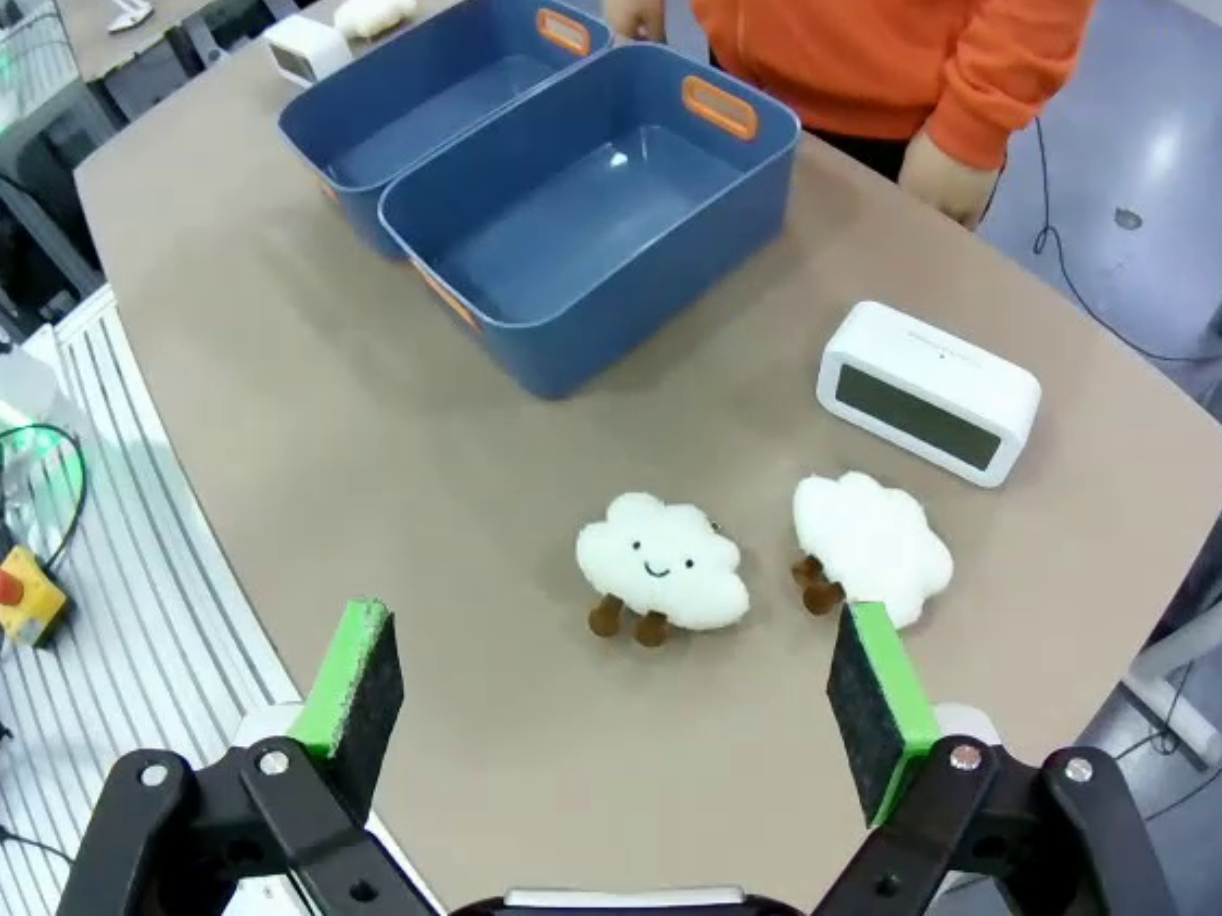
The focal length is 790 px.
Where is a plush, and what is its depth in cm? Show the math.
Location: (656, 558)
Edge pixels: (588, 580), (739, 549)
Apparent size = sqrt((739 - 588)**2 + (580 - 549)**2) = 154 px
Physical size ~ 8.8 cm
Distance from the camera = focal length * physical size / apparent size = 790 * 8.8 / 154 = 45.1 cm
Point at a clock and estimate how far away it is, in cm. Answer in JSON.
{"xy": [953, 404], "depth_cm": 42.6}
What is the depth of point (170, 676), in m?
0.63
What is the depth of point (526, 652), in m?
0.46
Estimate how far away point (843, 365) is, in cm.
46.6
